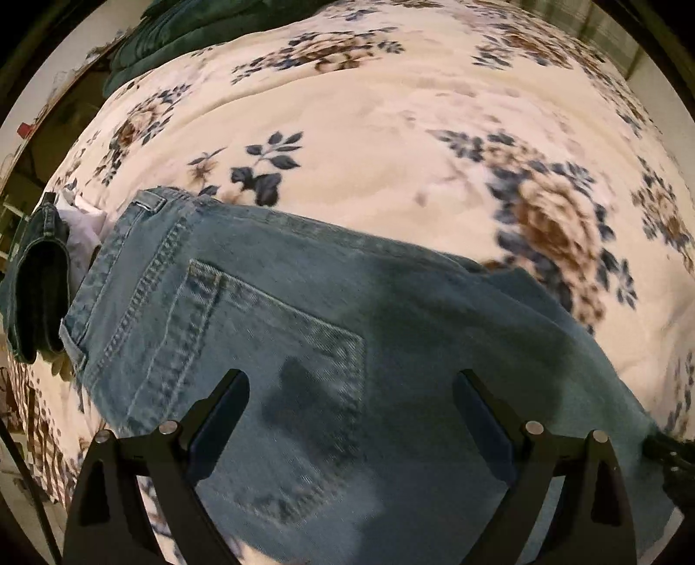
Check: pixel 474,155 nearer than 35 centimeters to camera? Yes
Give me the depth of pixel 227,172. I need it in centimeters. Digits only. 20.0
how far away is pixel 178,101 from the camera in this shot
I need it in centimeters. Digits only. 25.6
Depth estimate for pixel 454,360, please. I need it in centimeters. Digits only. 12.5
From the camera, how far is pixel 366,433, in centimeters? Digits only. 12.0
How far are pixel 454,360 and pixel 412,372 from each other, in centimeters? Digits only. 2.2
